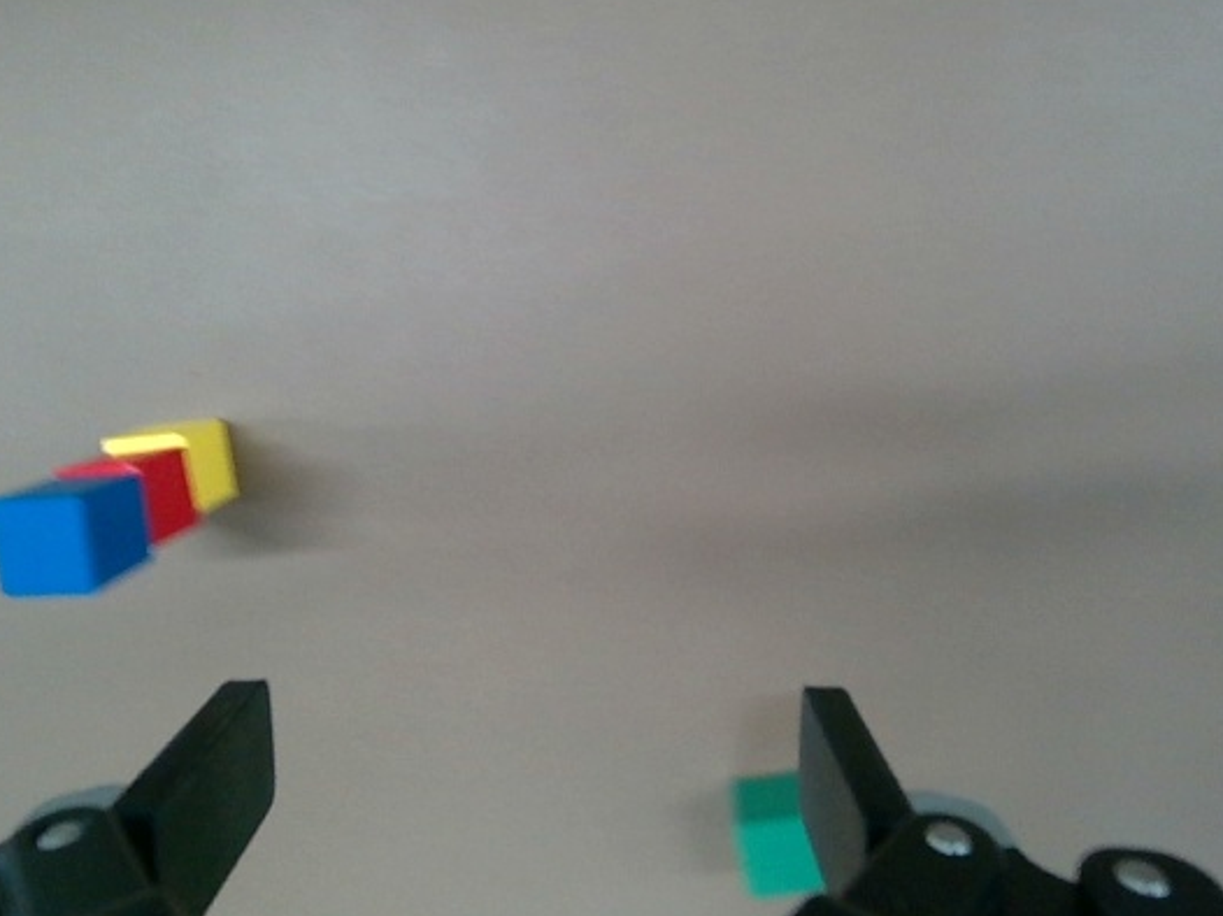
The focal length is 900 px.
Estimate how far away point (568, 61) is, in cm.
52.1
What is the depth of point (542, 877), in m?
0.604
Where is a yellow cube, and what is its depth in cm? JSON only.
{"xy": [205, 438], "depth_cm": 55.3}
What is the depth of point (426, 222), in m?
0.542
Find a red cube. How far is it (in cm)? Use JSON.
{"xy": [163, 470], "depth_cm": 50.2}
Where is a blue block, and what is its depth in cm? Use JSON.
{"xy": [66, 535], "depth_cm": 42.6}
